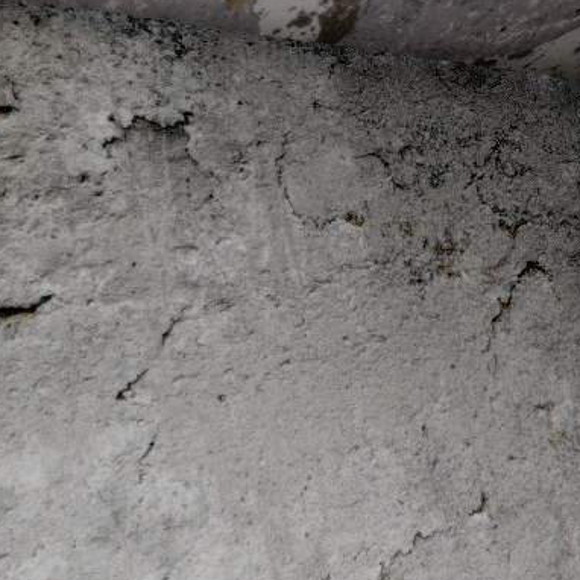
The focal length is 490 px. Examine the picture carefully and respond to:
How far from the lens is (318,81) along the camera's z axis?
3.66 meters

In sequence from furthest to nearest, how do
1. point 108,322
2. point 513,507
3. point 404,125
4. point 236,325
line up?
point 404,125 → point 513,507 → point 236,325 → point 108,322

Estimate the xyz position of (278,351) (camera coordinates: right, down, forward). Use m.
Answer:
(-0.07, 0.39, 2.94)

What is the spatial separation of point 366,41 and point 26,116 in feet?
7.96

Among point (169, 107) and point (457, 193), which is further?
point (457, 193)

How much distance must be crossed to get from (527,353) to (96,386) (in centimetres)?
315

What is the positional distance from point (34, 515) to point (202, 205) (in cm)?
191

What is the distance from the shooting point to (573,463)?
12.0ft

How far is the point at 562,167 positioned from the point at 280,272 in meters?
3.03

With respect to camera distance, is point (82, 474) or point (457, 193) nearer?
point (82, 474)

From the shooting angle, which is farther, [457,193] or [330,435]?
[457,193]

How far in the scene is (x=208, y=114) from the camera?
3.22 m

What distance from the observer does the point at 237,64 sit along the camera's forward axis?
3415mm

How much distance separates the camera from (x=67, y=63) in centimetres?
293

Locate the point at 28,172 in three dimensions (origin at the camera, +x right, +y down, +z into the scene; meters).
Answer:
(-1.39, -0.60, 2.66)

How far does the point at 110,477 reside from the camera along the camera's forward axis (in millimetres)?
2358

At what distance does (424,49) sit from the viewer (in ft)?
13.4

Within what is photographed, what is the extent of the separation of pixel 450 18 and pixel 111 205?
279 cm

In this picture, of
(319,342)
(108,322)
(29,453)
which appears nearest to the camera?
(29,453)

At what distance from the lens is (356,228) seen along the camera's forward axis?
3.44 metres

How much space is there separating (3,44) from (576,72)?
4.71 m

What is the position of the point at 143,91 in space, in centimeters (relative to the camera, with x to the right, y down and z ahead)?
(-87, -115, 308)

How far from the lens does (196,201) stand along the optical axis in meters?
3.01
